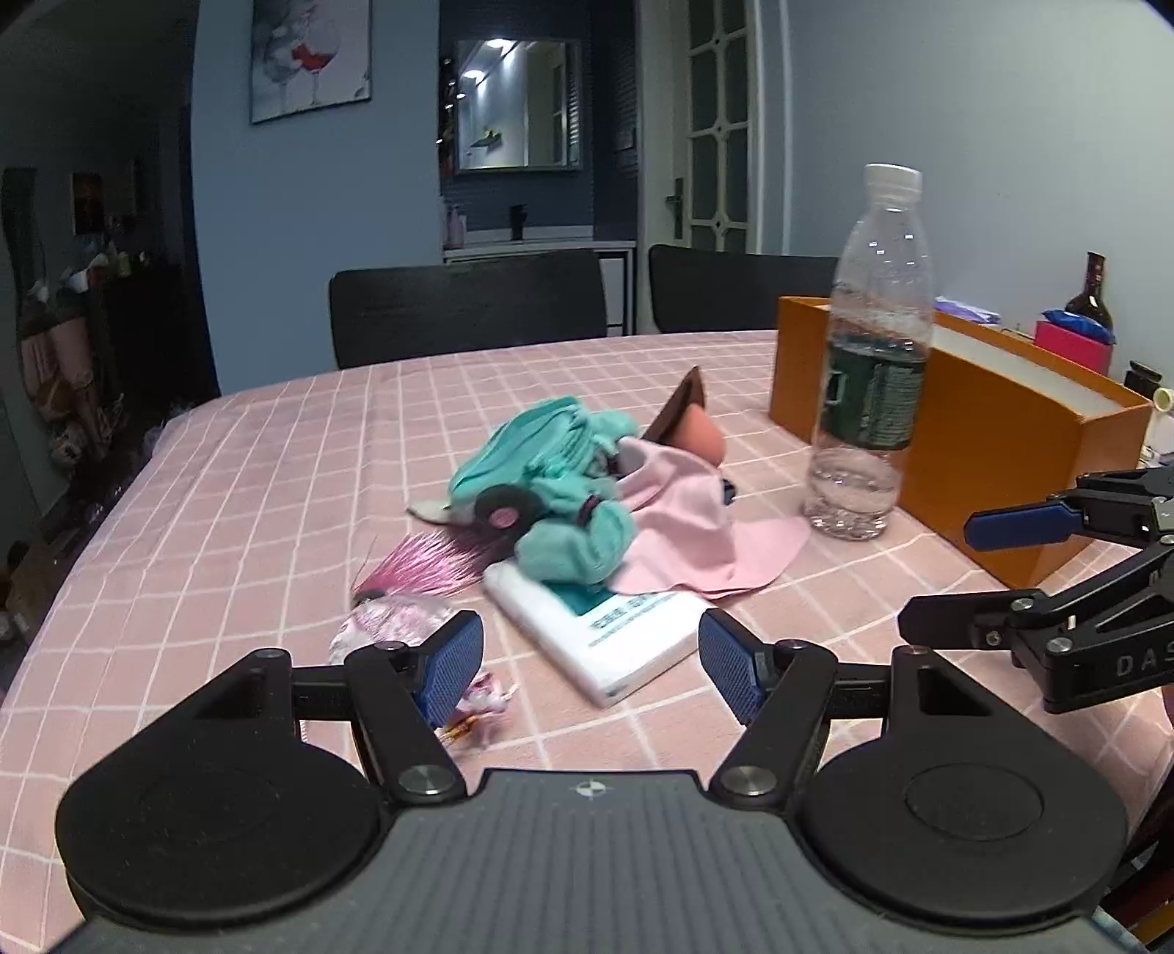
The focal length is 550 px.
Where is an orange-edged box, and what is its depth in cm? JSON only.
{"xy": [1012, 422], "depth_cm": 24.4}
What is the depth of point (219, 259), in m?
1.516
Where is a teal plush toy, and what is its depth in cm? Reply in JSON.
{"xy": [540, 481], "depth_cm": 26.0}
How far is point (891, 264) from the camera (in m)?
0.243
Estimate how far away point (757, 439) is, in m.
0.459
